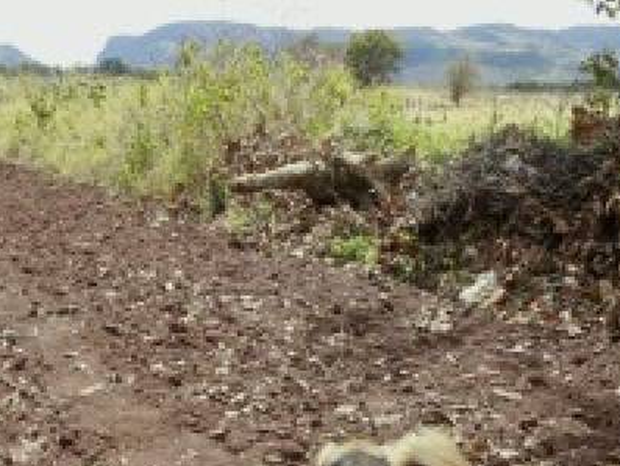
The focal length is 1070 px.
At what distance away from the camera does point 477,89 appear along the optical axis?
196ft

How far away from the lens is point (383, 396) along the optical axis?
6035 millimetres

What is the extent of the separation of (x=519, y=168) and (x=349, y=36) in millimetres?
8124

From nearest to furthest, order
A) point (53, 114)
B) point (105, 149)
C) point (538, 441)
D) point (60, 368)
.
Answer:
point (538, 441)
point (60, 368)
point (105, 149)
point (53, 114)

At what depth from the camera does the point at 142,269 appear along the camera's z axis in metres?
9.74

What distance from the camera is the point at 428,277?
857 cm

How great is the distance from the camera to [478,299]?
25.3 feet

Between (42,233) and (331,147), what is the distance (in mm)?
3406

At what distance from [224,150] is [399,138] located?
7.39 ft

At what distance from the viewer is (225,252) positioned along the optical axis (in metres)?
10.5

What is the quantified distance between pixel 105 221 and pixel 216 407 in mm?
7131

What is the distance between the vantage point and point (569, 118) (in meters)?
10.0

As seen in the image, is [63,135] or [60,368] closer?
[60,368]

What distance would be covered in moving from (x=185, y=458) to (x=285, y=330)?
7.31 feet

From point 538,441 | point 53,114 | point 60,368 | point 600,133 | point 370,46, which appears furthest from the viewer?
point 370,46

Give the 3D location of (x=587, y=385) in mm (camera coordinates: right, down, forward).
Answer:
(1577, 867, 6011)

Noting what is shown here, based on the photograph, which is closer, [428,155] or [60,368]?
[60,368]

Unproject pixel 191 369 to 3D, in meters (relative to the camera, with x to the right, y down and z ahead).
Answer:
(-0.75, 0.87, 6.71)

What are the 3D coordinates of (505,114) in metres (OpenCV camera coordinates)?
(2.89, -1.71, 16.08)

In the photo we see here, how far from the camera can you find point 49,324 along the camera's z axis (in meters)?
7.94

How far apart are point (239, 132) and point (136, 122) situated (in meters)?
3.12

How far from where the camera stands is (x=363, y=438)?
18.0ft
